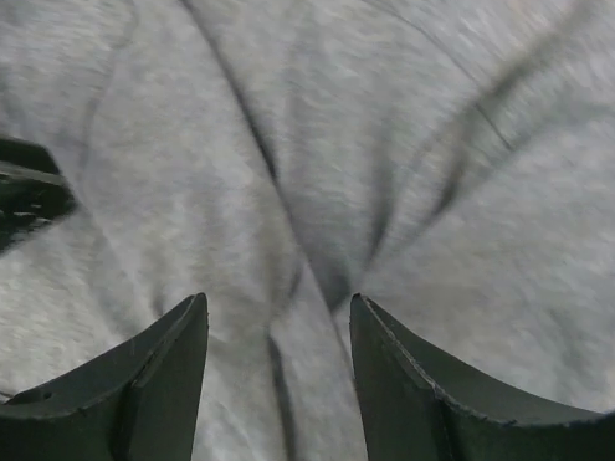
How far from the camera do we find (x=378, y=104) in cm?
16.9

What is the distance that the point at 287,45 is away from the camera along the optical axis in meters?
0.179

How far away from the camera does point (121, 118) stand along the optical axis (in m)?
0.196

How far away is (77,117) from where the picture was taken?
203 millimetres

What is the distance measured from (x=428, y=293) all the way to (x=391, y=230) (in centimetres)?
2.5

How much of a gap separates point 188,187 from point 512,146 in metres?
0.117

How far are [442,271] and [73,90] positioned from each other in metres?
0.165

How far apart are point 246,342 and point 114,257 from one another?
0.229 feet

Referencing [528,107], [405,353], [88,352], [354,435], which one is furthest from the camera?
[88,352]

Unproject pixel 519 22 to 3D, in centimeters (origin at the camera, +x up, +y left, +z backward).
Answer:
(6.0, -6.1, -14.5)

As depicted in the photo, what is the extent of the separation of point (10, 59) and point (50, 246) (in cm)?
8.6

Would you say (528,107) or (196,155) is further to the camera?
(196,155)

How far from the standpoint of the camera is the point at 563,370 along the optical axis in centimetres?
18.0

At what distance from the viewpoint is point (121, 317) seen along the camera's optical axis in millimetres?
213

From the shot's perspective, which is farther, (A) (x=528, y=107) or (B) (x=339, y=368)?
(B) (x=339, y=368)

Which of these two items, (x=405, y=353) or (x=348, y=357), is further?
(x=348, y=357)

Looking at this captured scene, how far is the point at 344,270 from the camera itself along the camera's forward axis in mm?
187

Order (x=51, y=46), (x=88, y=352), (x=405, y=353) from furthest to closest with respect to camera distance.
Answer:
(x=88, y=352) > (x=51, y=46) > (x=405, y=353)

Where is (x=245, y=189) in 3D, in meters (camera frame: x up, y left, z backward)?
(0.015, 0.023, -0.181)

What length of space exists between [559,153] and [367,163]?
0.196 feet

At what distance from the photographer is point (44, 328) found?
0.246 m

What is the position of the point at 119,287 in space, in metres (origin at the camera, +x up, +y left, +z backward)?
(-0.025, 0.083, -0.212)

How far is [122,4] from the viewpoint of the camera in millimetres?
190
